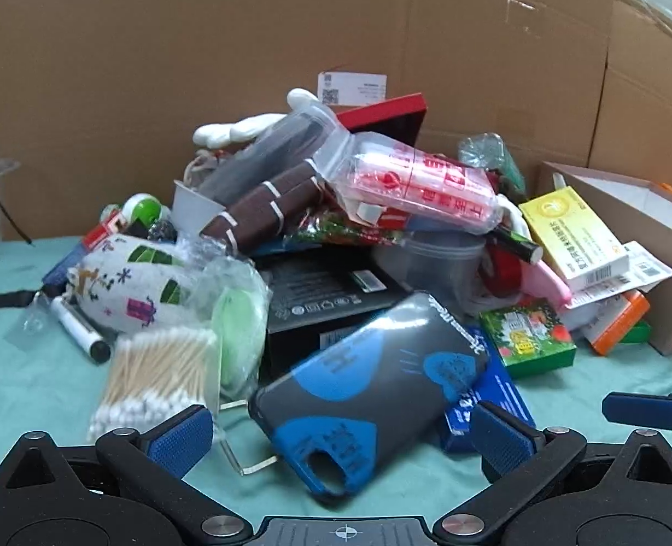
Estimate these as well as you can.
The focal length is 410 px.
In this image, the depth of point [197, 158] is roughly 0.424 m.
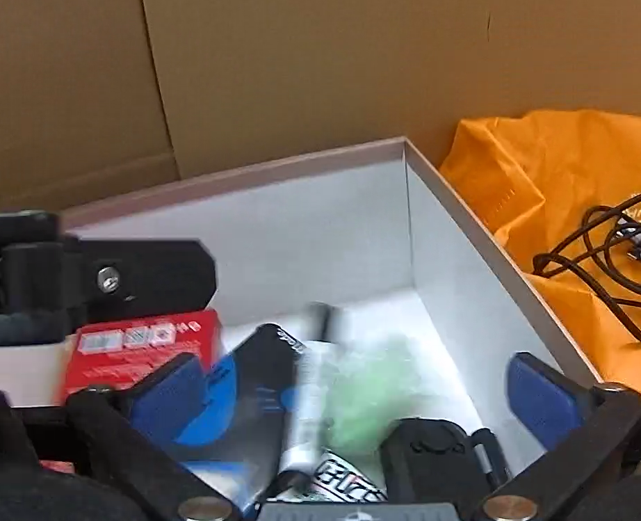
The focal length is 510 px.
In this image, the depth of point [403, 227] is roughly 0.344 m.
